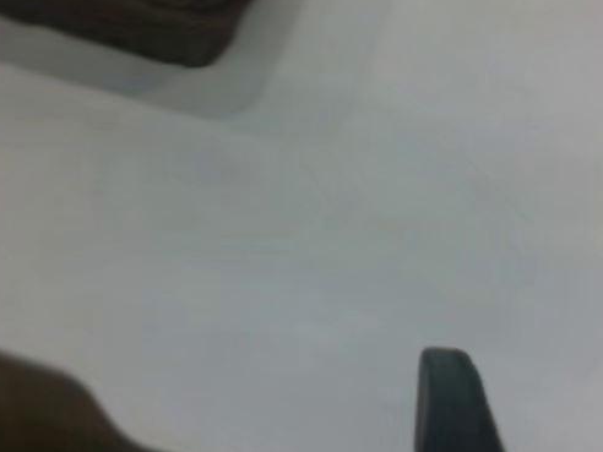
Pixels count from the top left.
the basket located at (x=129, y=3) distance to camera = 419 millimetres
closer to camera (pixel (x=499, y=386) vs pixel (x=54, y=26)) = Pixel (x=499, y=386)
Distance (pixel (x=499, y=386), the basket located at (x=129, y=3)) = 302 millimetres
d(pixel (x=158, y=268), pixel (x=87, y=126)) = 116 millimetres
estimated depth of pixel (x=368, y=28) = 543 millimetres
